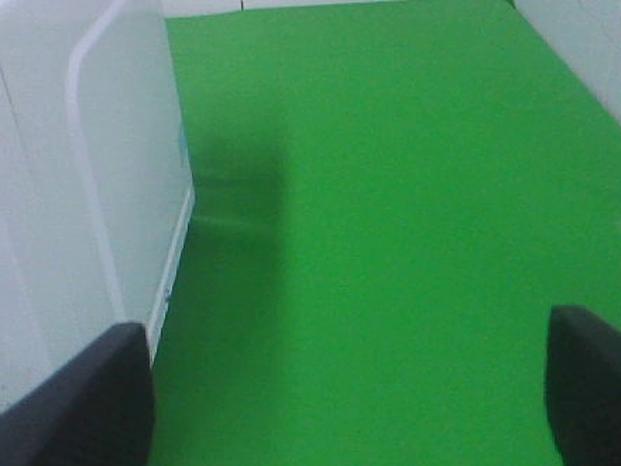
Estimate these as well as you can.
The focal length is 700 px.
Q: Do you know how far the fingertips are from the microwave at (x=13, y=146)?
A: I estimate 174 millimetres.
